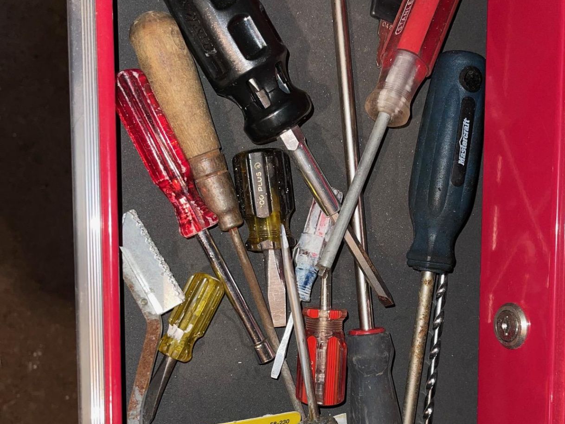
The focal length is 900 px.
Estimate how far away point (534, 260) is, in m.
0.442
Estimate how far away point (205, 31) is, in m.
0.442
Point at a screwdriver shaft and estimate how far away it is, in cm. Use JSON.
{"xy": [349, 123], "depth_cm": 50.1}
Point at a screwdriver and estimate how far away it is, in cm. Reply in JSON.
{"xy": [369, 360], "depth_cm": 48.0}
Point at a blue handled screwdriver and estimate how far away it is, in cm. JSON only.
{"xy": [442, 211], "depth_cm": 49.9}
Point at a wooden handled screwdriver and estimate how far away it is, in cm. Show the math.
Pixel: (198, 140)
Edge pixels: (148, 16), (301, 412)
Span in the image = √((301 − 148)² + (412 − 16)²) = 425 px
True span ≈ 21.4 cm
Distance from the camera = focal length × true span / span in the image = 900 × 21.4 / 425 = 45.3 cm
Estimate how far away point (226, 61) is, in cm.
44.5
